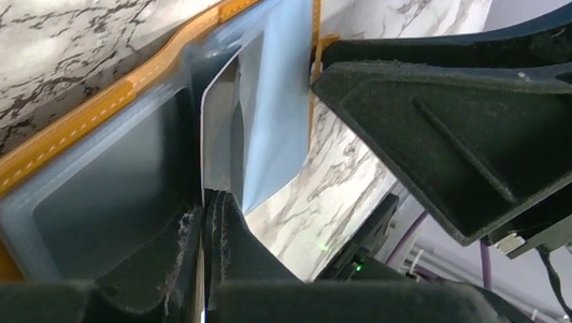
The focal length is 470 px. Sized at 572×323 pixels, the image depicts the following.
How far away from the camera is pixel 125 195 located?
124 mm

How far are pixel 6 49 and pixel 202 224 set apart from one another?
5.9 cm

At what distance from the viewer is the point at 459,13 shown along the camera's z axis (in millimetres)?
395

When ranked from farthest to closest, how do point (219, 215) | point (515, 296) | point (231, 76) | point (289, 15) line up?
1. point (515, 296)
2. point (289, 15)
3. point (231, 76)
4. point (219, 215)

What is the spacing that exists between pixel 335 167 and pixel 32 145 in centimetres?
22.2

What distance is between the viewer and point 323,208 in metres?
0.317

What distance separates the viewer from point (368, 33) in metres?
0.253

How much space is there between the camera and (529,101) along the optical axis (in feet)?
0.538

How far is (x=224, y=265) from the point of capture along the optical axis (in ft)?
0.283

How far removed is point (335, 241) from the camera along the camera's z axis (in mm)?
383

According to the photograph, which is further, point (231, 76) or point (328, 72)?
point (328, 72)

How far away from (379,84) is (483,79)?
0.033 m

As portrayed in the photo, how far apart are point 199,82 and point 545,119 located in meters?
0.117

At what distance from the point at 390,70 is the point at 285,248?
154 millimetres

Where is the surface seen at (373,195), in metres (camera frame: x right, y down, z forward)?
(0.075, 0.030, 0.421)

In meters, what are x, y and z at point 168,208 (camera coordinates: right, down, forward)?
(-0.037, 0.015, 0.144)

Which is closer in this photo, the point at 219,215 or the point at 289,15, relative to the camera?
the point at 219,215

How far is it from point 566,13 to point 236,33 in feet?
0.460

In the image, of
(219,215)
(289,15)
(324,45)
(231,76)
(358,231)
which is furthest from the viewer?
(358,231)

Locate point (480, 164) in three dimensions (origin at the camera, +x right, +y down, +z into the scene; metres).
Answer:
(0.068, 0.001, 0.174)

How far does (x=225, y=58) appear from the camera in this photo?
14.0 cm

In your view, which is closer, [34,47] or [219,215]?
[34,47]

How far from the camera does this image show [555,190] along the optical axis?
164mm
